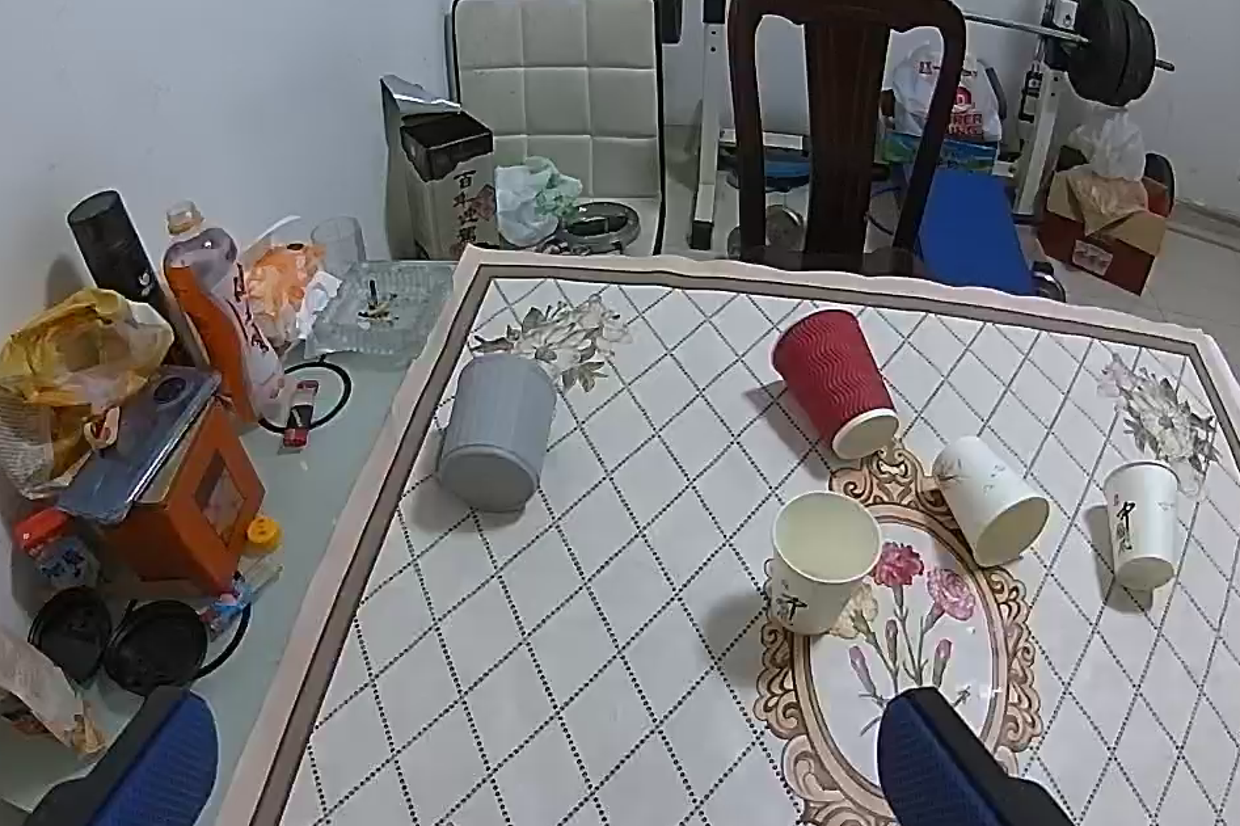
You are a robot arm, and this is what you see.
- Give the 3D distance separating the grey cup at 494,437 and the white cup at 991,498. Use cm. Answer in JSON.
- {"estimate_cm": 38}
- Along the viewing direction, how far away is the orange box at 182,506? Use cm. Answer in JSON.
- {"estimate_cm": 56}
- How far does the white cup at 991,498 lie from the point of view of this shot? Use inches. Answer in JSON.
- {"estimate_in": 21}
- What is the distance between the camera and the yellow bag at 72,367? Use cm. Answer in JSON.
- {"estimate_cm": 58}
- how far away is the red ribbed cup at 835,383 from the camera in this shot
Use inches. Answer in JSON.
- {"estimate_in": 25}
